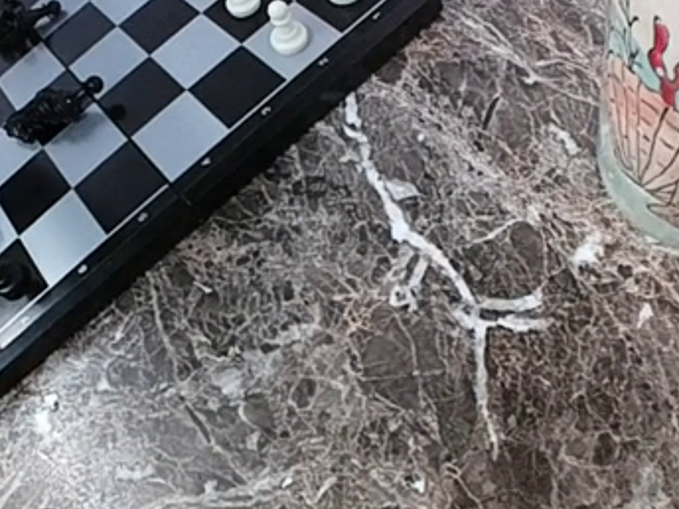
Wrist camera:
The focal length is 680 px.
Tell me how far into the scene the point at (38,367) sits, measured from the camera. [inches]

It's about 10.1 inches away.

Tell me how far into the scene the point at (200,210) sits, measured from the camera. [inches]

It's about 10.4 inches away.

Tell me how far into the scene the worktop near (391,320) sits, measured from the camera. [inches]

It's about 9.4 inches away.

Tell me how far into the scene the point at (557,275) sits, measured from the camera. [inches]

It's about 9.2 inches away.

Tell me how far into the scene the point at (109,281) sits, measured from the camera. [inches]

It's about 10.0 inches away.

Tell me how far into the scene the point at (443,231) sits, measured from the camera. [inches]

It's about 9.8 inches away.

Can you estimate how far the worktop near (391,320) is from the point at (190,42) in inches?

Just about 6.0 inches.

